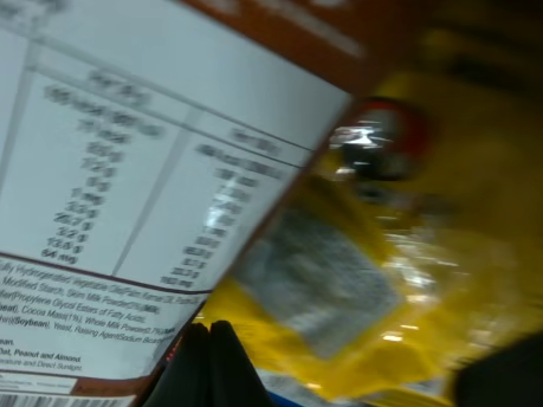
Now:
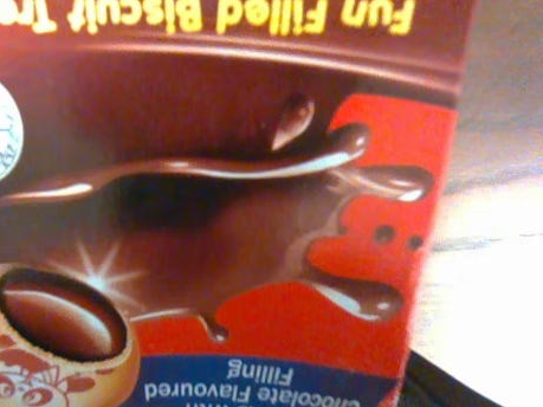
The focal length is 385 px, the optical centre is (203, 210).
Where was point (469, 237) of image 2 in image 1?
out of view
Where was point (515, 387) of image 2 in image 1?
out of view
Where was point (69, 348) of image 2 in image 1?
moved
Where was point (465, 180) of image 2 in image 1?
out of view
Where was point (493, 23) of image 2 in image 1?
out of view
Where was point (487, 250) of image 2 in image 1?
out of view
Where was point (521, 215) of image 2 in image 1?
out of view
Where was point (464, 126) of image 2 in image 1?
out of view
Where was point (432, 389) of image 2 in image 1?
on the gripper
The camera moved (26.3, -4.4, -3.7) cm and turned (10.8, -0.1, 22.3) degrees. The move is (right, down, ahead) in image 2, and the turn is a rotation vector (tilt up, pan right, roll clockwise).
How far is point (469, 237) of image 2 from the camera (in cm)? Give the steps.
In image 1: out of view, so can't triangulate
Estimated depth ≈ 14.2 cm
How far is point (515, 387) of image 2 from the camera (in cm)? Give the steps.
In image 1: out of view, so can't triangulate
Estimated depth ≈ 17.9 cm
